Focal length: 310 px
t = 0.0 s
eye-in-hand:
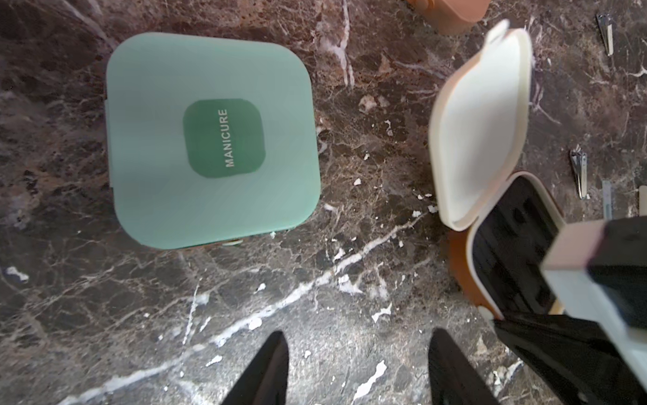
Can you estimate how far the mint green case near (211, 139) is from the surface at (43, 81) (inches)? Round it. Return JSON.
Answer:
{"estimate_in": 3}
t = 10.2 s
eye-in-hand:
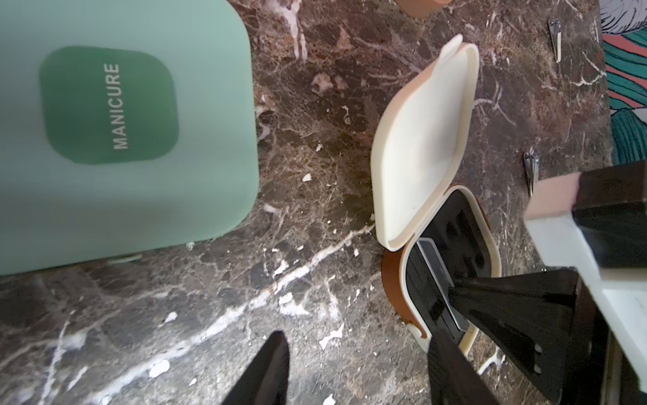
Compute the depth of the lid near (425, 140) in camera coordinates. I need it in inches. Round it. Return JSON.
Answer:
{"estimate_in": 7}
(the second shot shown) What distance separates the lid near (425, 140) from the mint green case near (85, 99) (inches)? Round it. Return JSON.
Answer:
{"estimate_in": 6}
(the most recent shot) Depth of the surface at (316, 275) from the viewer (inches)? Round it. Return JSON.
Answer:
{"estimate_in": 8}
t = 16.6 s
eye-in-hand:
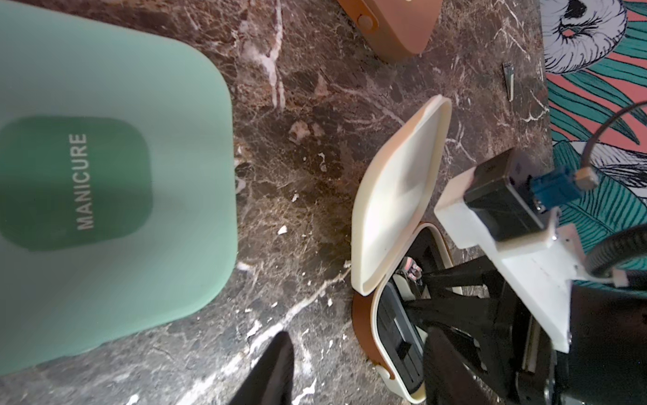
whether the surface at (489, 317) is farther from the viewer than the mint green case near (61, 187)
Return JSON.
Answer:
{"estimate": true}
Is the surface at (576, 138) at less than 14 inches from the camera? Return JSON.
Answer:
{"estimate": false}
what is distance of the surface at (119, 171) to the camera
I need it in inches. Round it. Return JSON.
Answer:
{"estimate_in": 5}
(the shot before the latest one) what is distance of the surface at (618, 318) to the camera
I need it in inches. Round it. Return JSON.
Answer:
{"estimate_in": 5}
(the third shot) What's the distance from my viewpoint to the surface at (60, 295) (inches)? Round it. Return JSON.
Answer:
{"estimate_in": 4}
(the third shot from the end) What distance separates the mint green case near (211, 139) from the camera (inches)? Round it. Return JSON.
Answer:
{"estimate_in": 7}
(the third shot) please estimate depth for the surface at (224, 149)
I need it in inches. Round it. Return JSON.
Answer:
{"estimate_in": 6}
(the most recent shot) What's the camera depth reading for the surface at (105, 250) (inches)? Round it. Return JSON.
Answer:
{"estimate_in": 5}
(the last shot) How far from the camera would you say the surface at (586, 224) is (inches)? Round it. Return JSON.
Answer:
{"estimate_in": 24}
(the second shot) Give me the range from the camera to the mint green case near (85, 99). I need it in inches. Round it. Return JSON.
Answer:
{"estimate_in": 5}
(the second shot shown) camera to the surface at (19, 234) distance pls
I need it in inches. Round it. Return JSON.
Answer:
{"estimate_in": 4}
